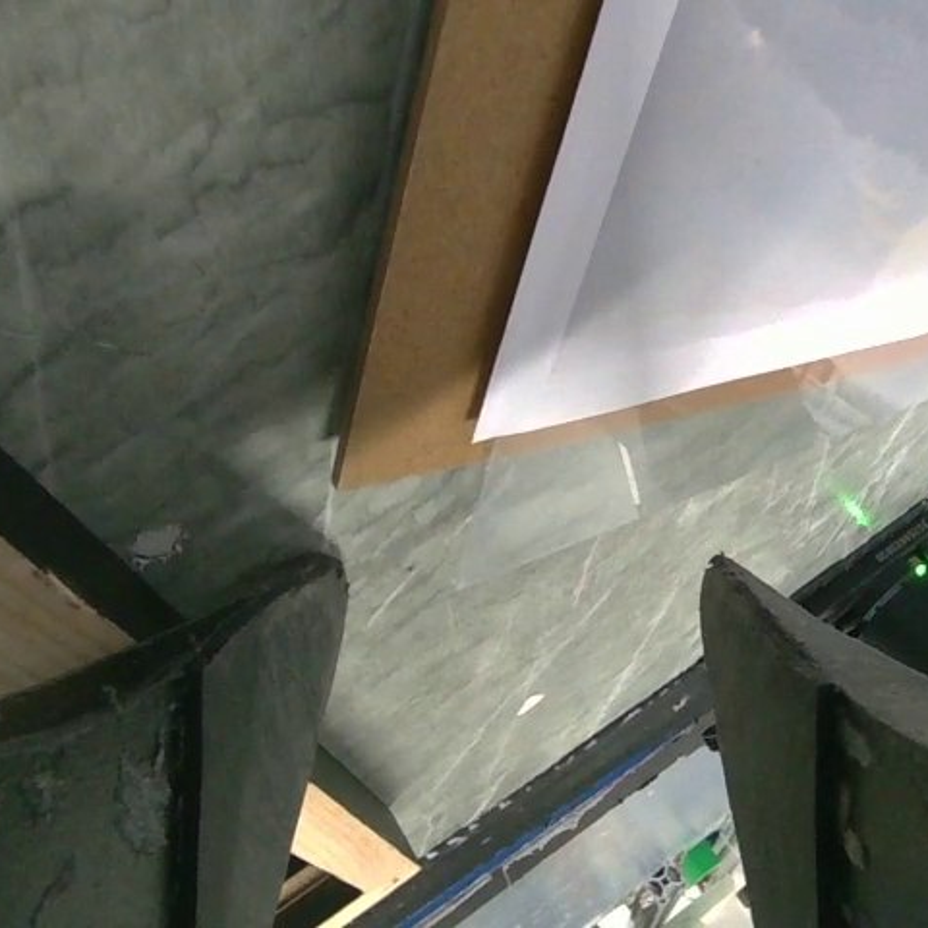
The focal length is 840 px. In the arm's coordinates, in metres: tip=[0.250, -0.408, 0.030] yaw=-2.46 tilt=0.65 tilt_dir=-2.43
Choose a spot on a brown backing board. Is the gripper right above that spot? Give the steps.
Brown backing board: at (507, 47)
Going straight down, the gripper lands at: (456, 498)
Gap right in the picture: about 0.010 m
Gap up in the picture: about 0.085 m
Picture right, in the arm's axes = (cos(yaw), sin(yaw)) = (cos(-2.46), sin(-2.46)) = (-0.777, -0.630)
Picture up, in the arm's axes = (-sin(yaw), cos(yaw)) = (0.630, -0.777)
Move = gap right * picture right + gap up * picture up = 0.010 * (-0.777, -0.630) + 0.085 * (0.630, -0.777) = (0.046, -0.072) m
New position = tip + move = (0.250, -0.408) + (0.046, -0.072) = (0.296, -0.480) m
Length of the move = sqrt(0.046^2 + (-0.072)^2) = 0.085 m
Lined up (within 0.02 m)? 0.085 >= 0.02, so no
